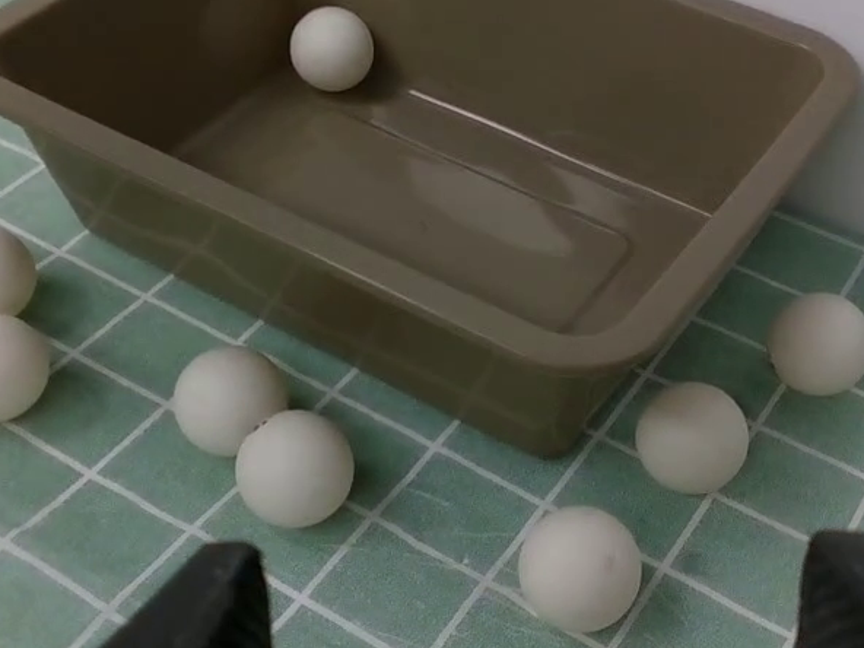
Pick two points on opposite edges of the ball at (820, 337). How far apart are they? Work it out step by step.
Physical size ≈ 3.3 cm
Opposite edges: (820, 294), (820, 394)
Size in pixels = 394 − 294 = 100 px
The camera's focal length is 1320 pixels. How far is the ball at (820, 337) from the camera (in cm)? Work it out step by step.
Distance = focal length × physical size / size in pixels = 1320 × 3.3 / 100 = 43.6 cm
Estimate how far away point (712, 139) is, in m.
0.495
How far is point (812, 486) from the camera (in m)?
0.418
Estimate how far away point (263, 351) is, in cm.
44.6
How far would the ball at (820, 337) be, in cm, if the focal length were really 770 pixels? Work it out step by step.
Distance = focal length × physical size / size in pixels = 770 × 3.3 / 100 = 25.4 cm
